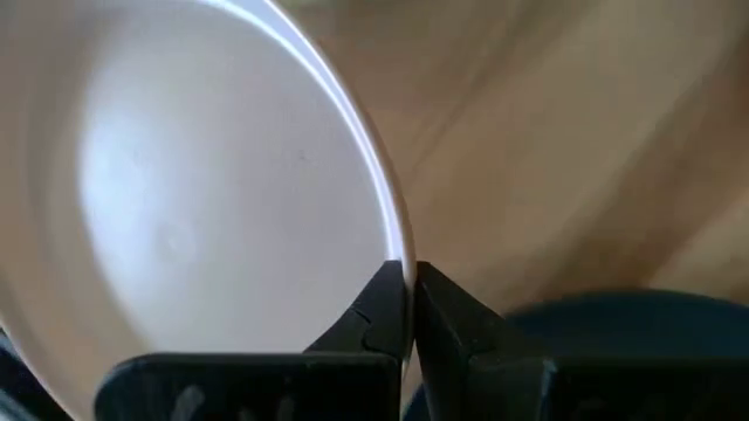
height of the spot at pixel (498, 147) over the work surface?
Approx. 0.0 cm.
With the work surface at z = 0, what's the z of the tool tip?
Approx. 7.3 cm.
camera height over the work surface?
Approx. 17.6 cm.
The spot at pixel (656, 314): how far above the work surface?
Approx. 2.3 cm.
